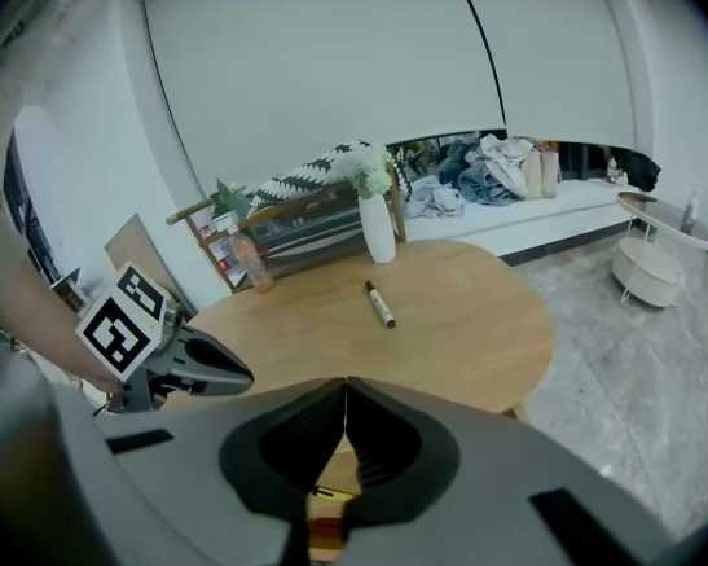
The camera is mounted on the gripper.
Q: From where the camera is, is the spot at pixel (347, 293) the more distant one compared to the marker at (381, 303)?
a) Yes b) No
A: a)
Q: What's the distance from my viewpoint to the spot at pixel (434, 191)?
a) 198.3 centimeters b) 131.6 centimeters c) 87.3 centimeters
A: c)
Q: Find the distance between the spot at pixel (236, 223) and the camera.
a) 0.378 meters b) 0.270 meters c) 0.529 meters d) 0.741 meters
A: c)
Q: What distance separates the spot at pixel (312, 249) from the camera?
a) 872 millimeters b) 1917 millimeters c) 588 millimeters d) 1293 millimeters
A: a)
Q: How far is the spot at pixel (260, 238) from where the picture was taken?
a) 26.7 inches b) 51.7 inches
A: b)
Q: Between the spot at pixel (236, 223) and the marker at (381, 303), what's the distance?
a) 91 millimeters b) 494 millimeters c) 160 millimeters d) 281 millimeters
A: b)
